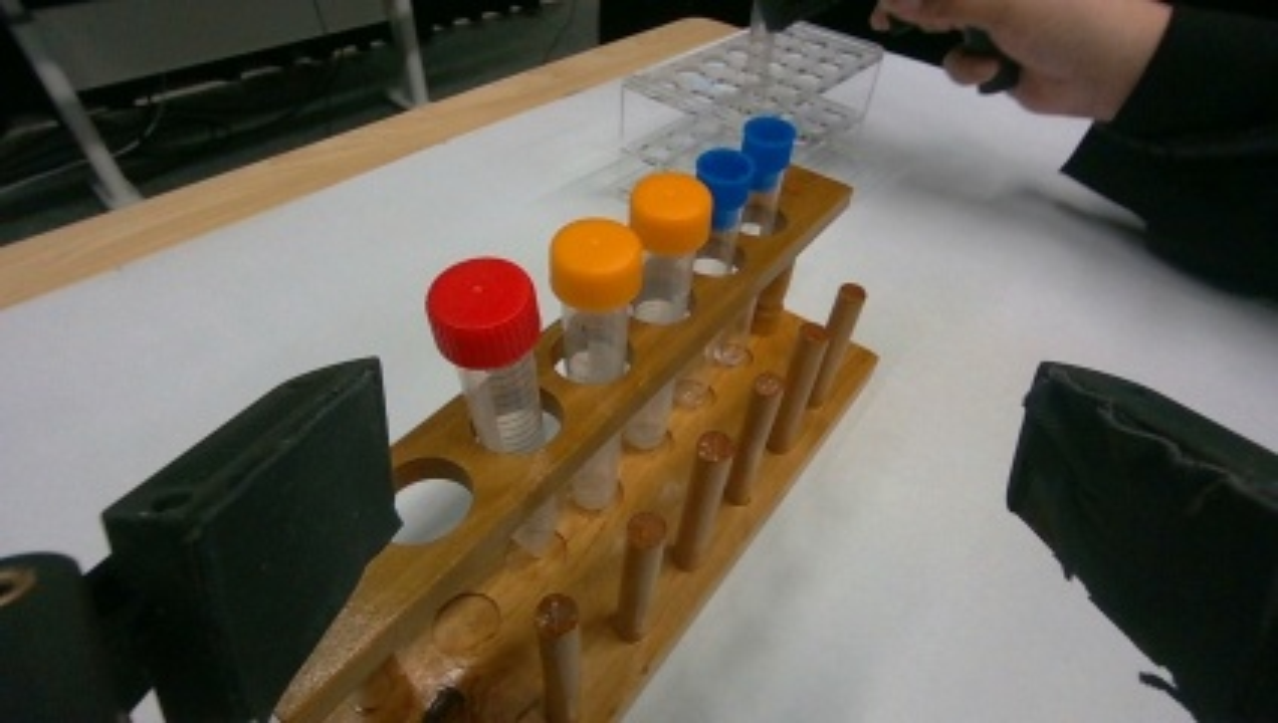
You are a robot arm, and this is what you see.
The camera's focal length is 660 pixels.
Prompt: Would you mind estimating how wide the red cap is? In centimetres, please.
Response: roughly 1.9 centimeters

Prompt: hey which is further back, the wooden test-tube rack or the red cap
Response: the wooden test-tube rack

